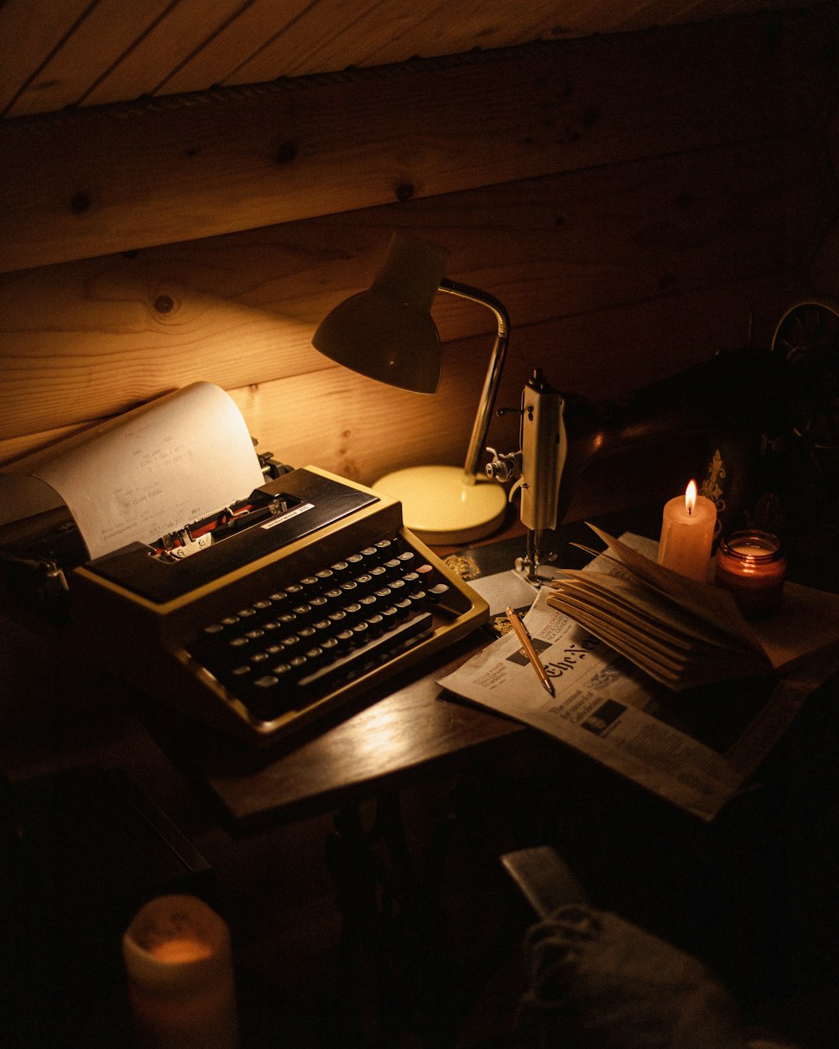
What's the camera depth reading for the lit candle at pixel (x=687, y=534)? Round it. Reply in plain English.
Around 5 feet.
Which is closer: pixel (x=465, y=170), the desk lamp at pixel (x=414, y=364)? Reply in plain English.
The desk lamp at pixel (x=414, y=364) is nearer the lens.
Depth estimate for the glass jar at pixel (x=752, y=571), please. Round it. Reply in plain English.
Somewhere near 4 feet.
